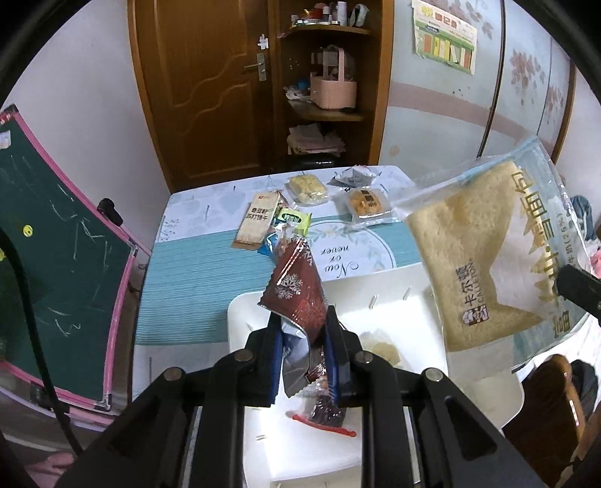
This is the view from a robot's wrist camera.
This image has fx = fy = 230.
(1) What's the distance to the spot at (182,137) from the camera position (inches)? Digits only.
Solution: 50.1
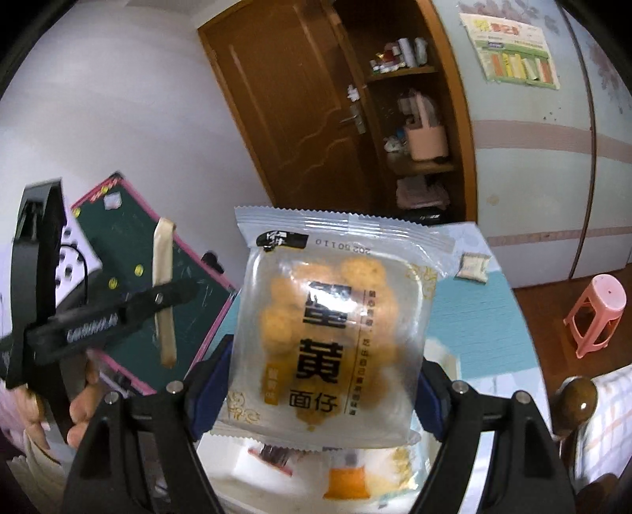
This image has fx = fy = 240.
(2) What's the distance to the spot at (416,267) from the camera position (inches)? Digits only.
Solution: 3.8
